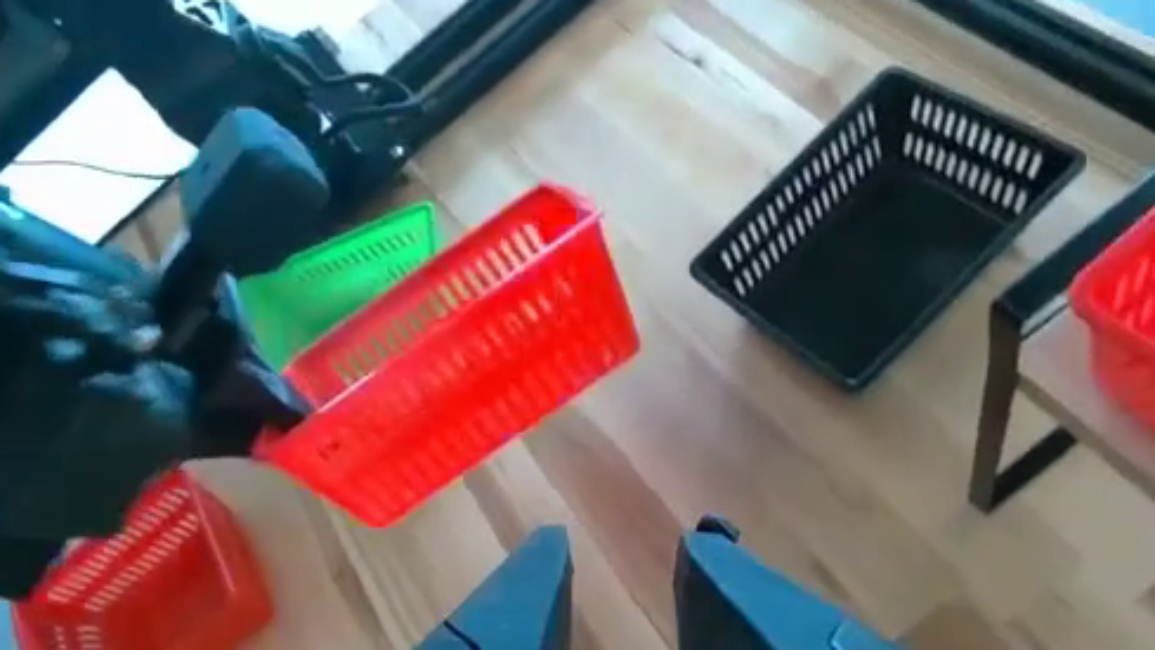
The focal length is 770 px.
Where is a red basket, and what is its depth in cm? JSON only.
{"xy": [499, 329], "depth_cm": 27.9}
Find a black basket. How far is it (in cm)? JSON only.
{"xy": [912, 187], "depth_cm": 43.4}
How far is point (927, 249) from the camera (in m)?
0.417
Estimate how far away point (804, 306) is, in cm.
43.2
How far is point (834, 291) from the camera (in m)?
0.428
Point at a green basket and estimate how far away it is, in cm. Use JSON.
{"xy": [298, 296], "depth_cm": 53.3}
